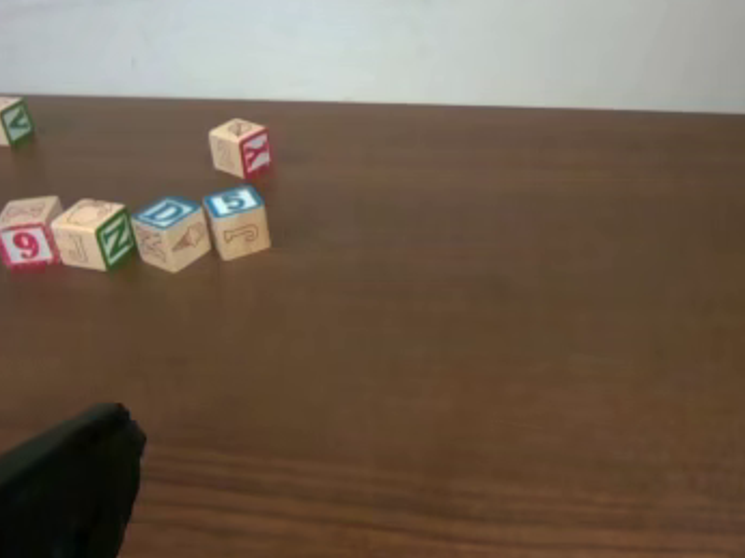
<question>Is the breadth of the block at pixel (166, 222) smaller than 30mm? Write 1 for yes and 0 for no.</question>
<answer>0</answer>
